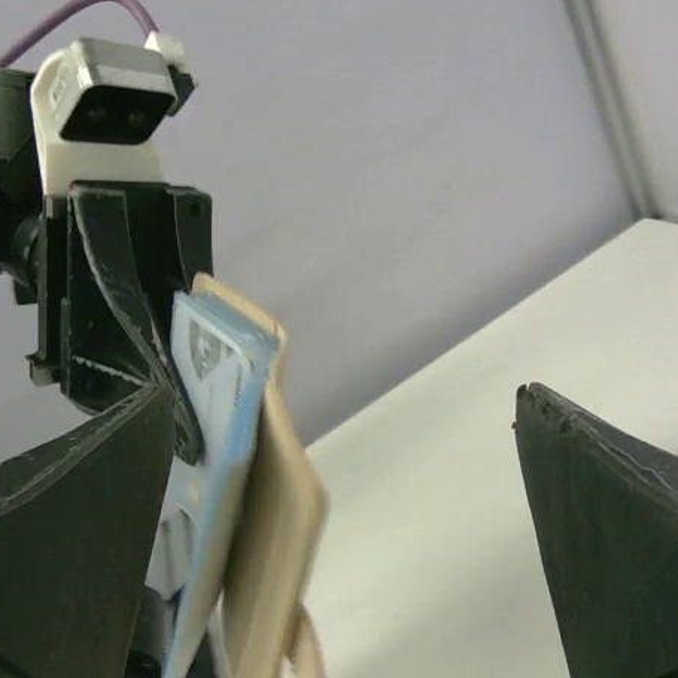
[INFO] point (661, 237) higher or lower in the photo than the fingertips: higher
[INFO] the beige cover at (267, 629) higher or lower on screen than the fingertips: lower
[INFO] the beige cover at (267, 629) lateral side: left
